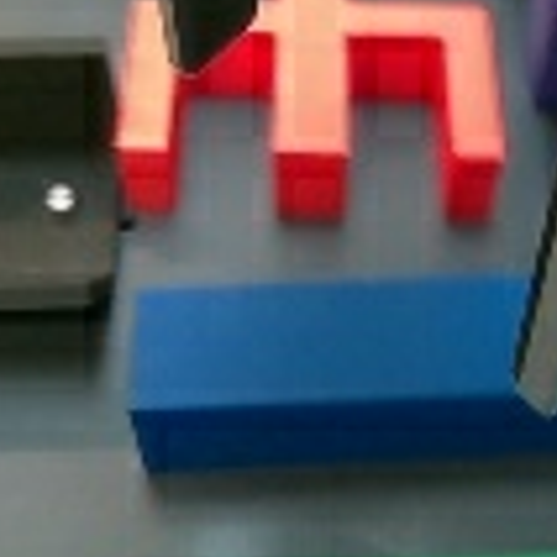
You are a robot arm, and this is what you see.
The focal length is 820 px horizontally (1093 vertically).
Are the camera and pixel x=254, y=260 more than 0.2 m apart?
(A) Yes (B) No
A
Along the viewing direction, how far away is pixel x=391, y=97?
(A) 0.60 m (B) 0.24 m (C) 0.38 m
C
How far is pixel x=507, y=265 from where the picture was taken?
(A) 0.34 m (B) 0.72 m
A
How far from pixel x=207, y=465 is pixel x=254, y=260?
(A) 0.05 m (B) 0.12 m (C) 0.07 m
C
